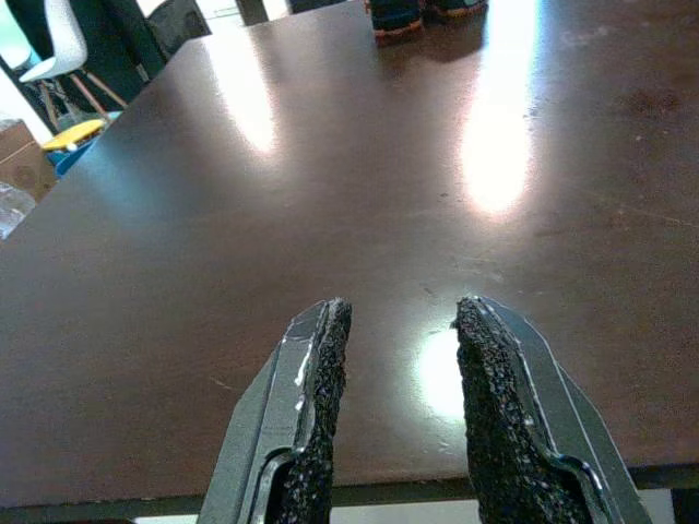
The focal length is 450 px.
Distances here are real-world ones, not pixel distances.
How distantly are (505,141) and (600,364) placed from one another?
0.17 meters

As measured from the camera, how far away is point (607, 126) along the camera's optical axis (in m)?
0.27

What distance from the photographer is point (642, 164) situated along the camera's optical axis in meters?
0.24

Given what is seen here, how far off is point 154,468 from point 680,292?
0.720 ft

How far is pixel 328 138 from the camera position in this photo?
346mm

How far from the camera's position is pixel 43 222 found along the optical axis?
1.164 feet

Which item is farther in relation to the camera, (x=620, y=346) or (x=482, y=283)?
(x=482, y=283)

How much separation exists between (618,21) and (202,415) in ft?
1.45

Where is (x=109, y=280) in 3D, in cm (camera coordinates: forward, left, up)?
(27.5, 15.1, -1.0)

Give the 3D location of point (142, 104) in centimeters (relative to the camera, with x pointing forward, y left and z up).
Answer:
(51.6, 24.7, 18.6)

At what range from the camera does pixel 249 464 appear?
6.6 centimetres

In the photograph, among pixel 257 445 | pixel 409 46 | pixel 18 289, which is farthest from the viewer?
pixel 409 46

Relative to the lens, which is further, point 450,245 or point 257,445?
point 450,245

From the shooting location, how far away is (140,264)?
0.28 metres

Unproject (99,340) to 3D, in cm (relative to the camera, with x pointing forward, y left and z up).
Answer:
(23.7, 13.6, -4.1)

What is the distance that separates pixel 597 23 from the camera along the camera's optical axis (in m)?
0.39

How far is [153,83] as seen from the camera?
568mm

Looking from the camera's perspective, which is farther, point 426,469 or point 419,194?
point 419,194

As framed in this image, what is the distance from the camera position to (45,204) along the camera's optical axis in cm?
37.9

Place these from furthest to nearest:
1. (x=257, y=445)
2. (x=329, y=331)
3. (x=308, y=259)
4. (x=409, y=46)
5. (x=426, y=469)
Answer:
(x=409, y=46) → (x=308, y=259) → (x=426, y=469) → (x=329, y=331) → (x=257, y=445)

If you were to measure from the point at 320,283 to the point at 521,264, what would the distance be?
0.10 m

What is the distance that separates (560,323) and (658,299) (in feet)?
0.13

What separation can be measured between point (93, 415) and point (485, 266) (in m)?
0.19
